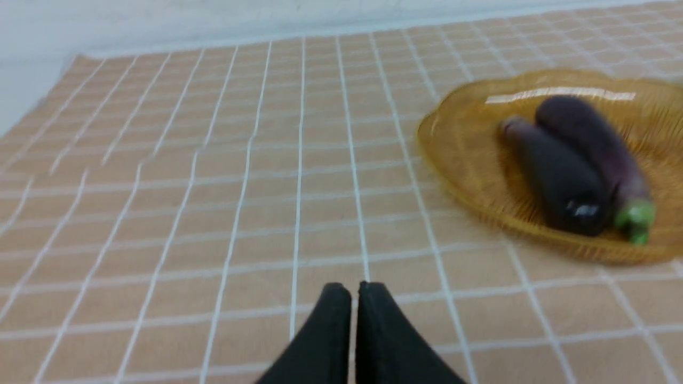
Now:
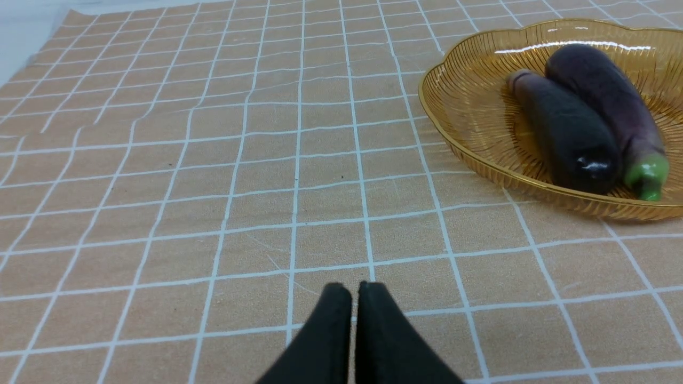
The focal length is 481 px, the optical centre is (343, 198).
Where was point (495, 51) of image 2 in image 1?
[487, 98]
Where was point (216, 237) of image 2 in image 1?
[219, 275]
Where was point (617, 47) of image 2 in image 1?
[602, 97]
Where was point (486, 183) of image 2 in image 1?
[481, 225]
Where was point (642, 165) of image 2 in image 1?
[629, 210]
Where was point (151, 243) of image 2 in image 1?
[156, 282]
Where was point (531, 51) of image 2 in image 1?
[521, 100]
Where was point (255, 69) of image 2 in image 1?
[258, 113]
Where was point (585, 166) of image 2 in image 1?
[574, 210]
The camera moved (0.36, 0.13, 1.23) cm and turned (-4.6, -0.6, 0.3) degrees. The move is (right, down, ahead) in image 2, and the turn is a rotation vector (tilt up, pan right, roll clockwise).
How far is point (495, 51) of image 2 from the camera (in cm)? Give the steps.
Same point in image 1: (487, 98)
Lens distortion: small
Without the rotation = (487, 98) rotated by (4.6, 0.6, -0.3) degrees = (495, 56)
Parallax in y = 56 - 51 = 5 px, too small to triangulate
Depth ~ 41.7 cm
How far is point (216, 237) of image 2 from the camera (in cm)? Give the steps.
Same point in image 1: (219, 275)
Lens distortion: small
Without the rotation = (219, 275) rotated by (4.6, 0.6, -0.3) degrees = (226, 236)
Parallax in x = 226 - 216 = 10 px
Pixels from centre = 226 - 343 = -117 px
Depth = (focal length * move right - pixels from centre * move ahead) / parallax = (481 * 0.36 - (-117) * 1.23) / 10 = (173.16 - (-143.91)) / 10 = 317.07 / 10 = 31.7 cm
